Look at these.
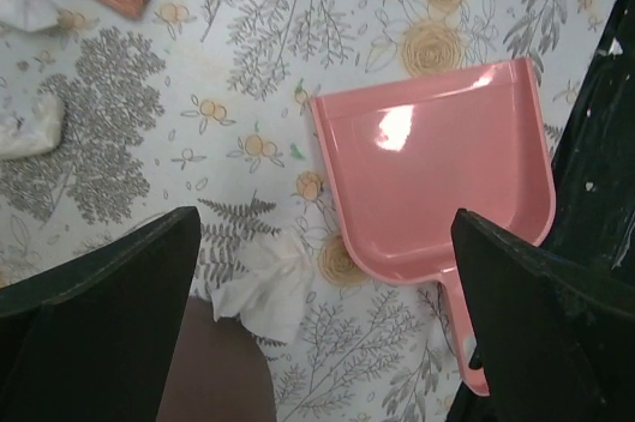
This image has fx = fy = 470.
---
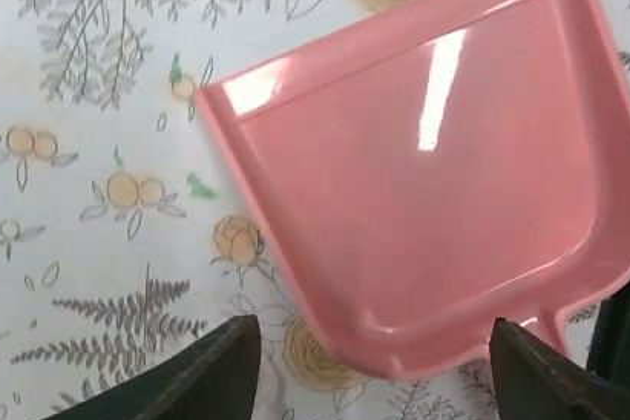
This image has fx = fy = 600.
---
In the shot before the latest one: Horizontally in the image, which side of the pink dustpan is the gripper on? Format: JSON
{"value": "left"}
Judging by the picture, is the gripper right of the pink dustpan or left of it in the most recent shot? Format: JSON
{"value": "left"}
